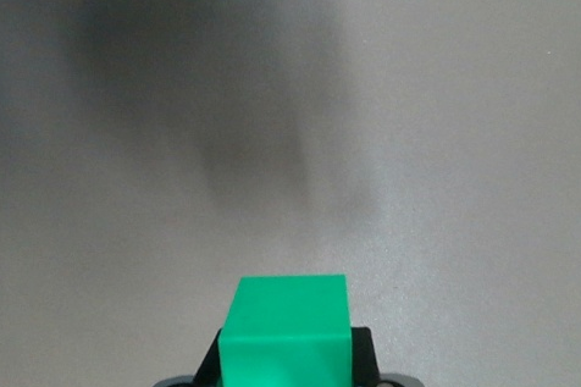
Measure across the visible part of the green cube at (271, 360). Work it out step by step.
Actual size ≈ 3.5 cm
Opposite edges: (221, 361), (351, 359)
Apparent size = sqrt((351 - 221)^2 + (361 - 359)^2) = 130 px
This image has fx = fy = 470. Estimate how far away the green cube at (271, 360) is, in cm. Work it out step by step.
Distance from the camera = focal length * actual size / apparent size = 470 * 3.5 / 130 = 12.7 cm
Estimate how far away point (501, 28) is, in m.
0.250
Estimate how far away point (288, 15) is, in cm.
24.8
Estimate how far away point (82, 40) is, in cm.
24.8
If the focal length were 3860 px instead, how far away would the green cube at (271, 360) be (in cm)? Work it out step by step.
Distance from the camera = focal length * actual size / apparent size = 3860 * 3.5 / 130 = 103.9 cm
